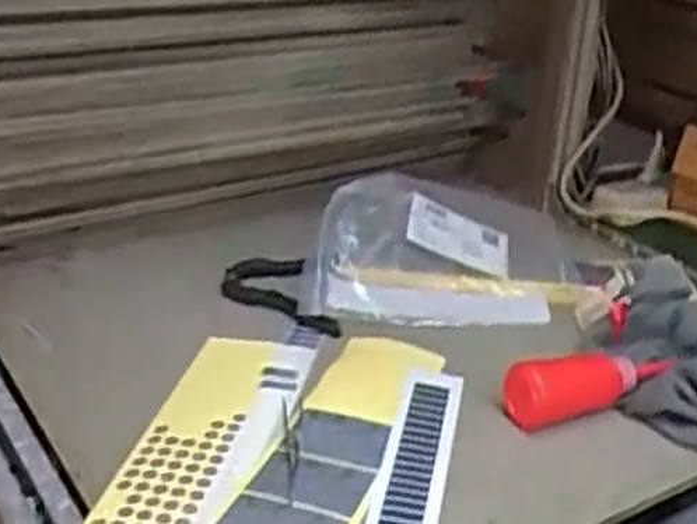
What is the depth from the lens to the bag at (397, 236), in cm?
96.4
